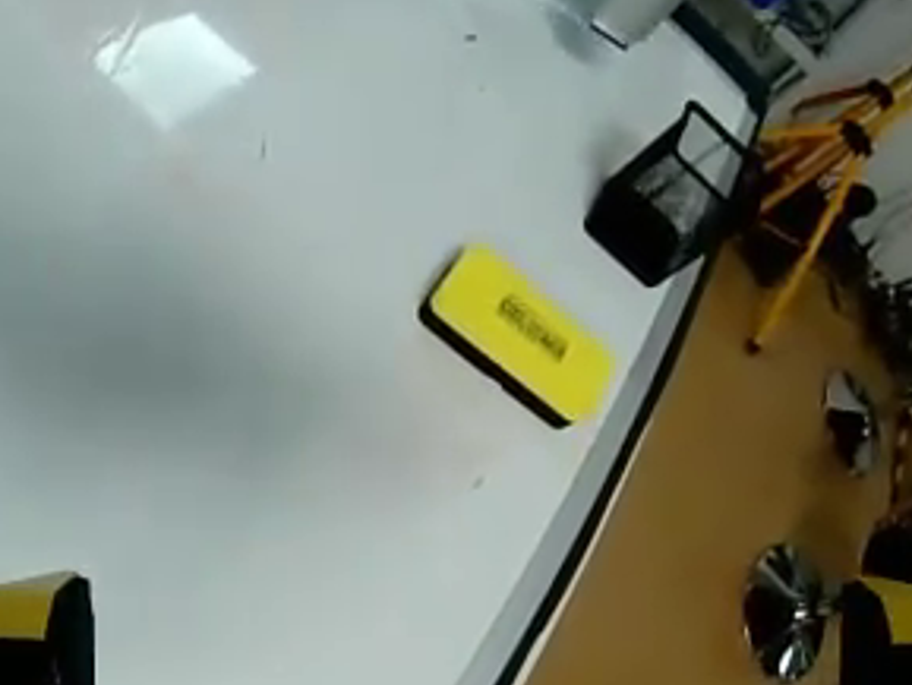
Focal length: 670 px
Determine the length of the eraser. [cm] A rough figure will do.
The true length of the eraser, not its pixel size, is 12 cm.
